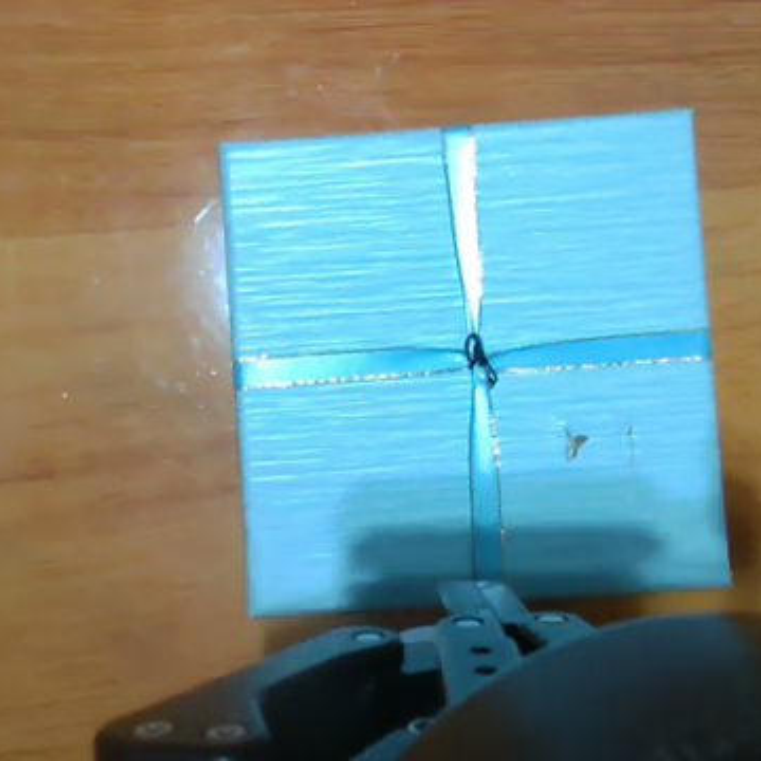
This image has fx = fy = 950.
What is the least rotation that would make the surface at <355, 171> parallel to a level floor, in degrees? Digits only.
2
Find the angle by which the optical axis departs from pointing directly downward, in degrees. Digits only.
6
